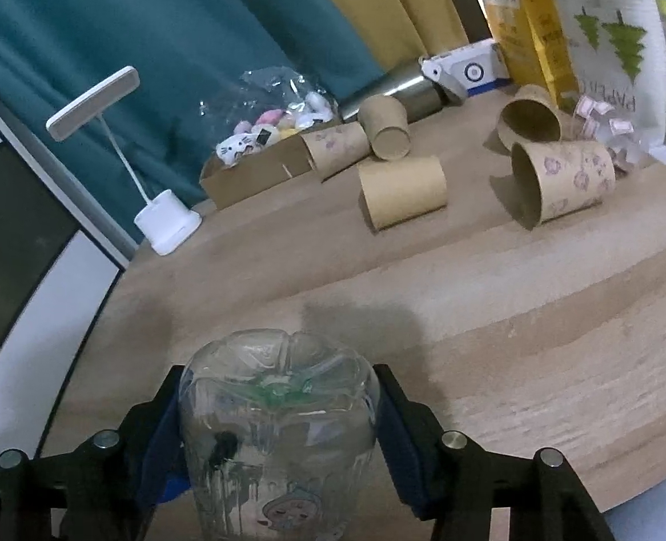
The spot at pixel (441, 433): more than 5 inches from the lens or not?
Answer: No.
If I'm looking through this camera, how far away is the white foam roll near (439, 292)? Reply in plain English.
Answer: I'd need a view that shows the white foam roll, and this one doesn't.
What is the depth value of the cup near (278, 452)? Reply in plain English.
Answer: The camera is 2.9 inches from the cup near (278, 452).
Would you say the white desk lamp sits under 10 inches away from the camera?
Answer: No.
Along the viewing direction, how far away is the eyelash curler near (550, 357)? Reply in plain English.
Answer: The camera can't see the eyelash curler from here.
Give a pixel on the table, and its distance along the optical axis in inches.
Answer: (484, 337), 9.2 inches
